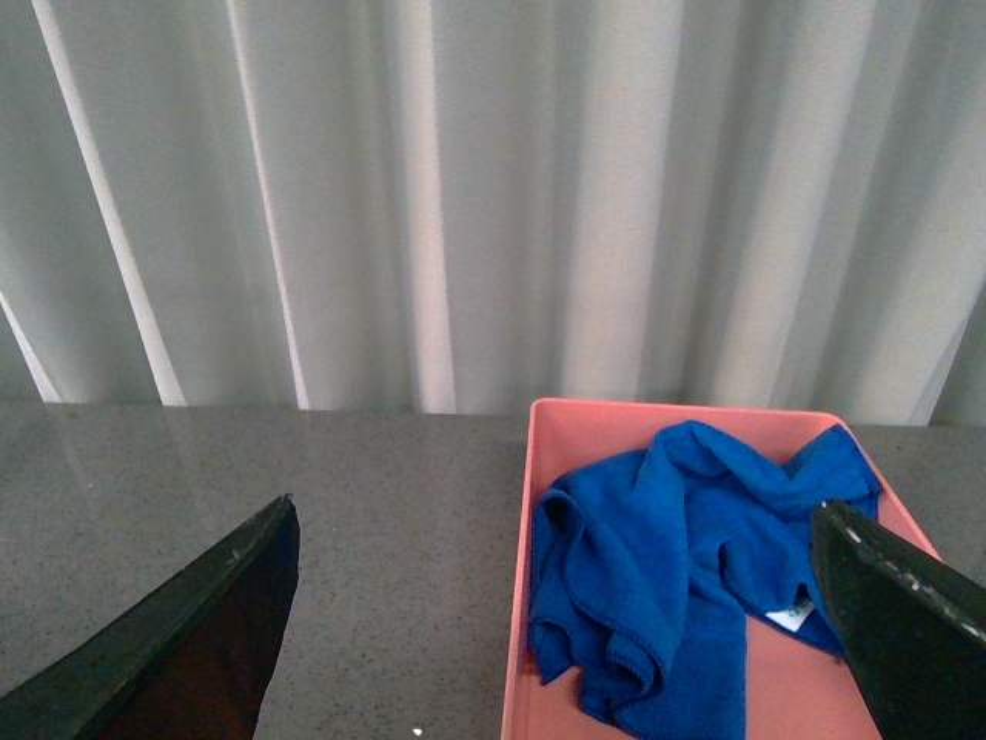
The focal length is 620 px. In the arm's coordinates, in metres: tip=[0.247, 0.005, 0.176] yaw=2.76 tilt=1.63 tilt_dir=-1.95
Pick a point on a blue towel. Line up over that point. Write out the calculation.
Blue towel: pixel (678, 561)
Going straight down, the gripper lands: below the picture
Gap right in the picture: about 0.112 m
Gap up in the picture: about 0.234 m
Picture right, in the arm's axes = (cos(yaw), sin(yaw)) = (cos(2.76), sin(2.76)) = (-0.928, 0.372)
Picture up, in the arm's axes = (-sin(yaw), cos(yaw)) = (-0.372, -0.928)
Move = gap right * picture right + gap up * picture up = 0.112 * (-0.928, 0.372) + 0.234 * (-0.372, -0.928) = (-0.191, -0.175) m
New position = tip + move = (0.247, 0.005) + (-0.191, -0.175) = (0.056, -0.170) m
Length of the move = sqrt((-0.191)^2 + (-0.175)^2) = 0.259 m
Lined up already (within 0.02 m)? 0.259 >= 0.02, so no
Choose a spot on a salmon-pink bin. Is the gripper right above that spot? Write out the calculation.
Salmon-pink bin: pixel (518, 617)
Going straight down, the gripper lands: below the picture
Gap right in the picture: about 0.001 m
Gap up in the picture: about 0.151 m
Picture right, in the arm's axes = (cos(yaw), sin(yaw)) = (cos(2.76), sin(2.76)) = (-0.928, 0.372)
Picture up, in the arm's axes = (-sin(yaw), cos(yaw)) = (-0.372, -0.928)
Move = gap right * picture right + gap up * picture up = 0.001 * (-0.928, 0.372) + 0.151 * (-0.372, -0.928) = (-0.057, -0.140) m
New position = tip + move = (0.247, 0.005) + (-0.057, -0.140) = (0.190, -0.135) m
Length of the move = sqrt((-0.057)^2 + (-0.140)^2) = 0.151 m
Lined up (within 0.02 m)? 0.151 >= 0.02, so no
